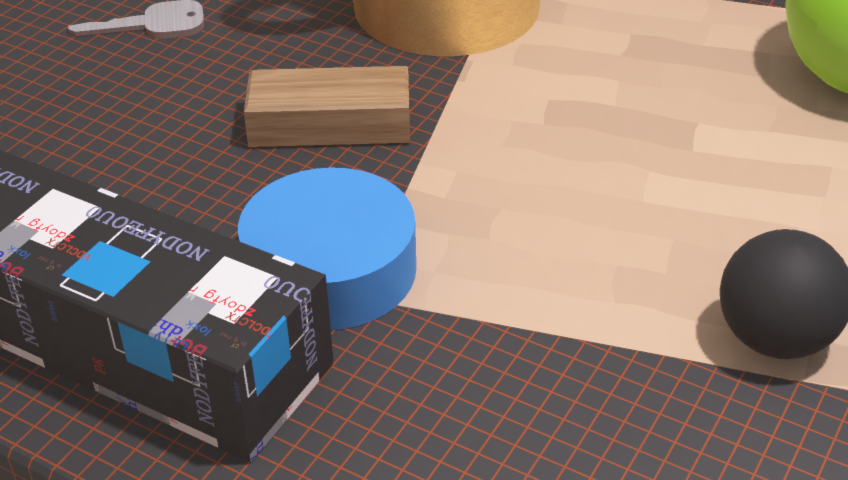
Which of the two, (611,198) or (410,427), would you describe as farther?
(611,198)

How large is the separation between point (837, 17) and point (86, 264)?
0.280 metres

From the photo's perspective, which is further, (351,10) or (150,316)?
(351,10)

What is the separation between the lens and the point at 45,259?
1.263ft

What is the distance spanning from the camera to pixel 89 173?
0.480 metres

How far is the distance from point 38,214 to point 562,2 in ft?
0.861

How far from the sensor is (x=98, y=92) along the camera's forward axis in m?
0.519

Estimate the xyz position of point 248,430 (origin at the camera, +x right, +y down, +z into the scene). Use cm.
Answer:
(-5.0, 5.4, 36.7)

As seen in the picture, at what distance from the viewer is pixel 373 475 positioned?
37.2cm

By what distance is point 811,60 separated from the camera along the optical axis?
0.492 m

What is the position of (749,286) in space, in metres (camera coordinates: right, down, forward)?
(0.097, 0.014, 0.383)

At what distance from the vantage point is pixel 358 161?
0.483 m

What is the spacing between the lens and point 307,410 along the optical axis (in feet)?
1.283

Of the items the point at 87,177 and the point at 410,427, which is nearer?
the point at 410,427

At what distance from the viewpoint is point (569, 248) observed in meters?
0.444

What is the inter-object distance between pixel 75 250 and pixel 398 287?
4.03 inches

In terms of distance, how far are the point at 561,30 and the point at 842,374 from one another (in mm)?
211
